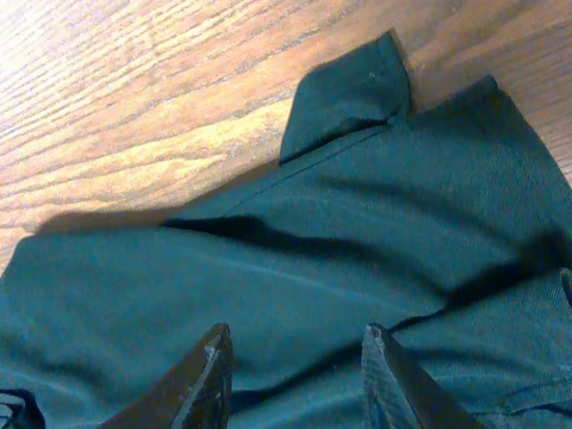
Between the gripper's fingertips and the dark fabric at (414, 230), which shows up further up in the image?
The dark fabric at (414, 230).
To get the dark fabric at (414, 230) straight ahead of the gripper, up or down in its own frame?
Down.
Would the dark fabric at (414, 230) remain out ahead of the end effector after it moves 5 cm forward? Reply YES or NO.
YES.
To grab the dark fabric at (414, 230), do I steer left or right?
Right.
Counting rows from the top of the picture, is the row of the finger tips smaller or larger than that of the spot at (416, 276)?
Larger.
